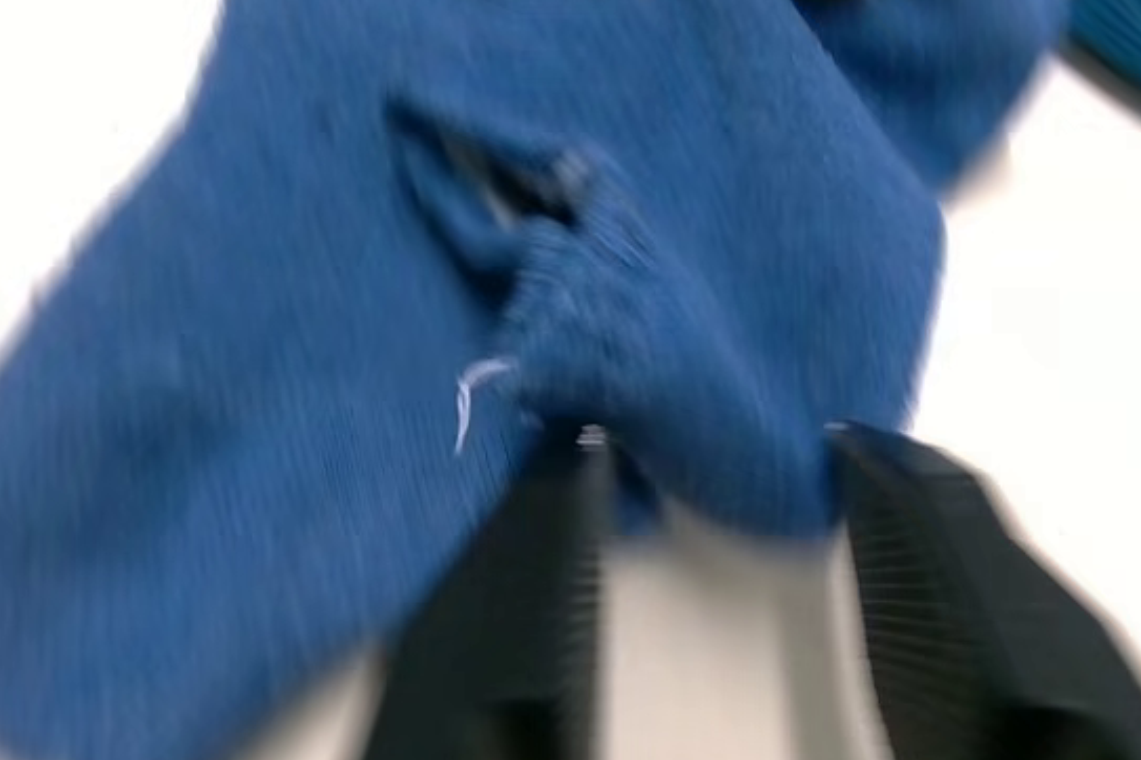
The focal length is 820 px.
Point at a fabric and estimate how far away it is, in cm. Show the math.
Pixel: (293, 368)
Endpoints: (173, 140), (834, 512)
Apparent size = √((834 − 173)² + (512 − 140)²) = 758 px
Actual size ≈ 10.3 cm
Depth = focal length × actual size ÷ apparent size = 820 × 10.3 ÷ 758 = 11.1 cm
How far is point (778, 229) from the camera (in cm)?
12.4
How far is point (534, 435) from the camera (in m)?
0.101
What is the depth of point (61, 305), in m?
0.099
